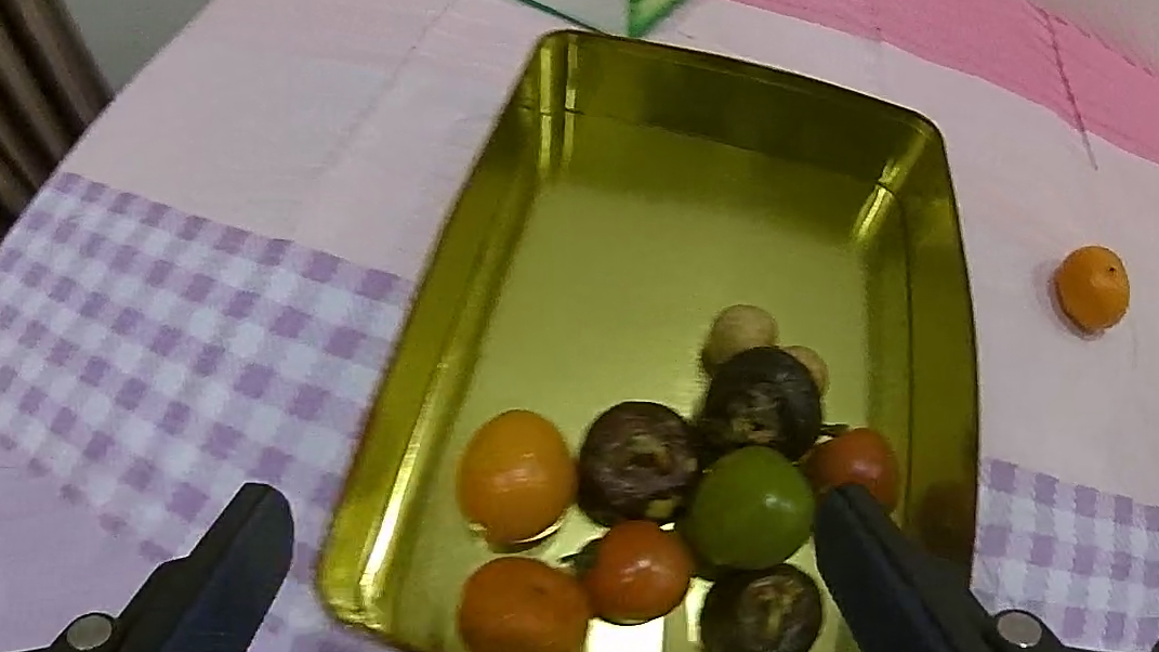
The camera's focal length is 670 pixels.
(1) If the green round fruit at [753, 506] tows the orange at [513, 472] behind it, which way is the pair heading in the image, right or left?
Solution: right
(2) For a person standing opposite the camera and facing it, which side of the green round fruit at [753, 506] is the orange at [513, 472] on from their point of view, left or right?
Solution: right
